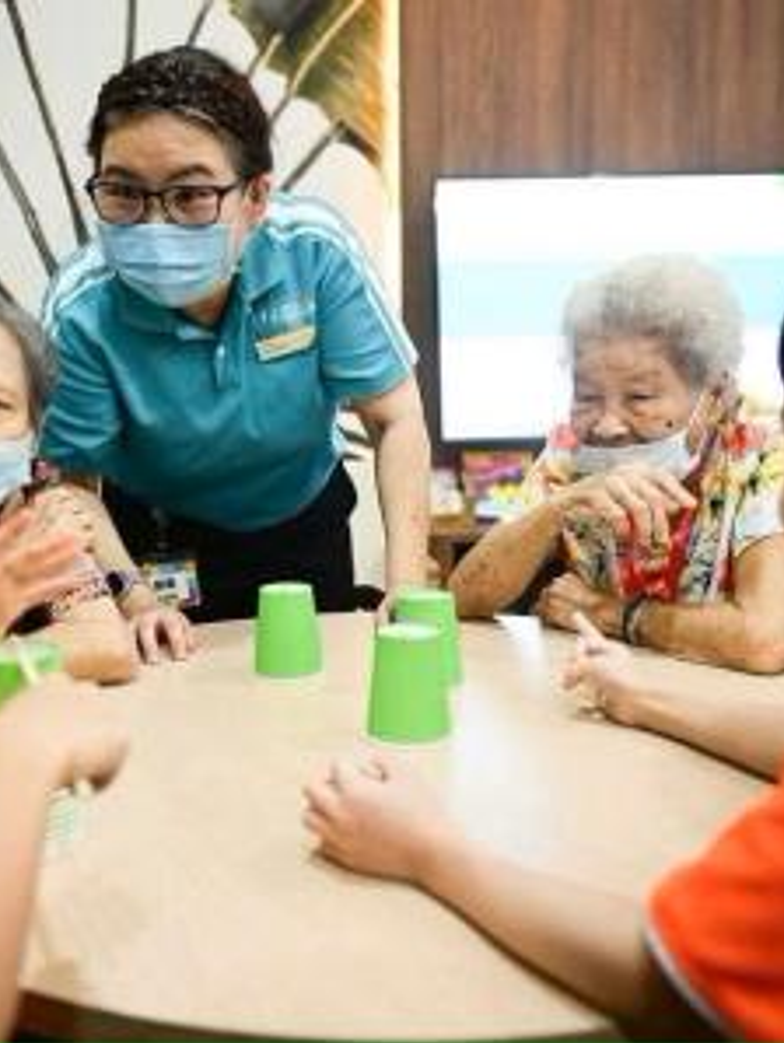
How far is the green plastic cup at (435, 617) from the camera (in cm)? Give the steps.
Edge pixels: (392, 602), (462, 678)
True size ~ 12.6 cm
Size in pixels = sqrt((462 - 392)**2 + (678 - 602)**2) = 103 px
Focal length ~ 1280 px
Depth = focal length * true size / size in pixels = 1280 * 12.6 / 103 = 156.6 cm
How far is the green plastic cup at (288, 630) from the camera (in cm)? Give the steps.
Edge pixels: (288, 582), (288, 678)
True size ~ 12.1 cm
Size in pixels = 678 - 582 = 96 px
Depth = focal length * true size / size in pixels = 1280 * 12.1 / 96 = 161.3 cm
